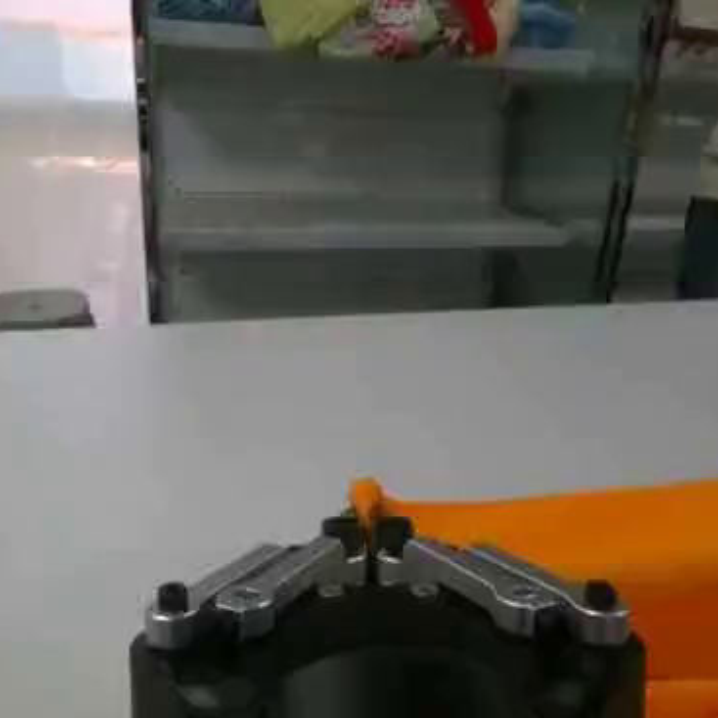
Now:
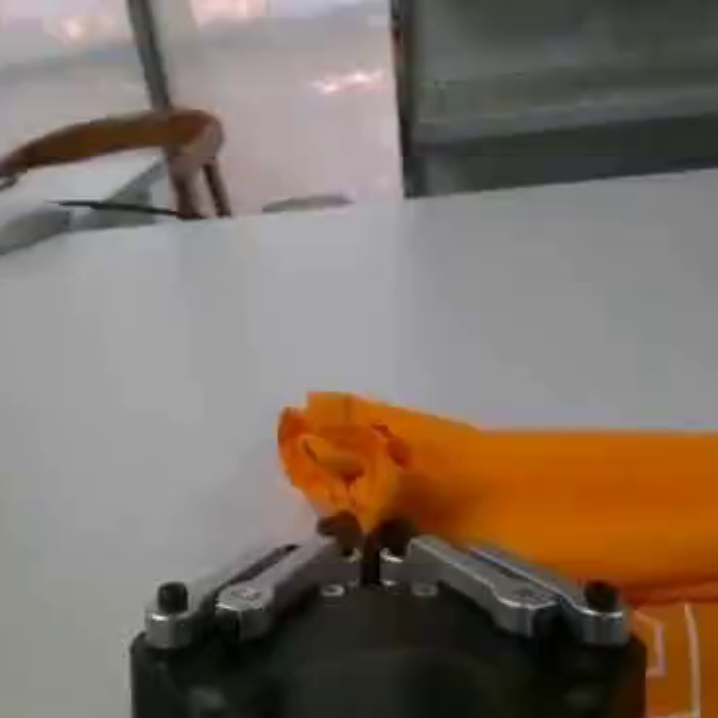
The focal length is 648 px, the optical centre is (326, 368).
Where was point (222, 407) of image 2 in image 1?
out of view
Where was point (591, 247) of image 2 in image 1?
[351, 388]
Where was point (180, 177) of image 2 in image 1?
out of view
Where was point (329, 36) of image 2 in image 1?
[64, 128]
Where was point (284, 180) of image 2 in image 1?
[7, 269]
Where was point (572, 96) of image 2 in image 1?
[303, 220]
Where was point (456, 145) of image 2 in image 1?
[196, 251]
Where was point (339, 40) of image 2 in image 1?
[75, 134]
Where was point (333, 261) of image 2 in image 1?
[95, 396]
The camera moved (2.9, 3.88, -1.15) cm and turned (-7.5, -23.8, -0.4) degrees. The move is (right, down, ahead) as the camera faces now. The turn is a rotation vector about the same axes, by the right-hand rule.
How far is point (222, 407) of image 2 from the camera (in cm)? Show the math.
Same point in image 1: out of view, so can't triangulate
Depth ≈ 33.3 cm
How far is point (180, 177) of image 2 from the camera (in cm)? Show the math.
Same point in image 1: out of view, so can't triangulate
Depth ≈ 132.7 cm
